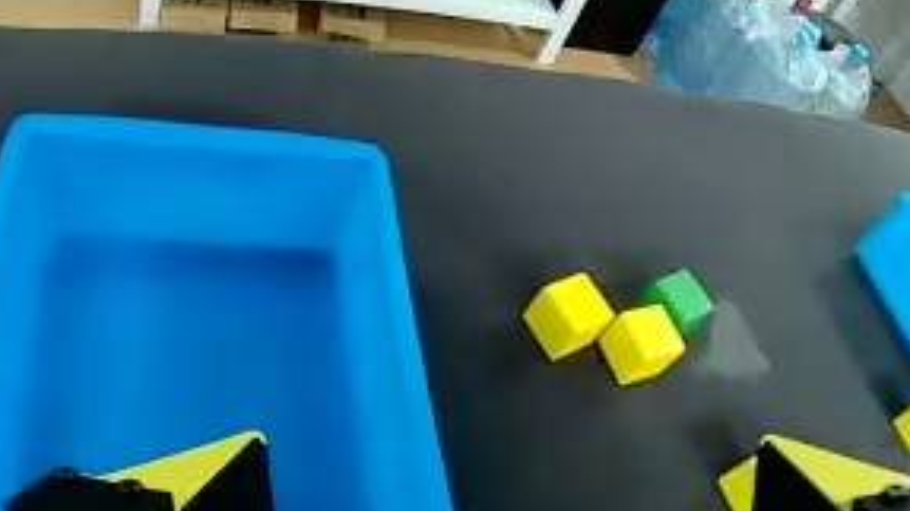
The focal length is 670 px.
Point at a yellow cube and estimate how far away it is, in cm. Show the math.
Location: (565, 315)
Edge pixels: (537, 335), (600, 293)
Span in the image = sqrt((600 - 537)^2 + (335 - 293)^2) = 76 px
Real span ≈ 3.9 cm
Depth = focal length * real span / span in the image = 670 * 3.9 / 76 = 34.4 cm
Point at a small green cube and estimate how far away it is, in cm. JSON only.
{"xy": [680, 290], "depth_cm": 37.7}
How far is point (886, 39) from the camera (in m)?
2.773
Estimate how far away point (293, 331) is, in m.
0.295
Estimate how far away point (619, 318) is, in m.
0.350
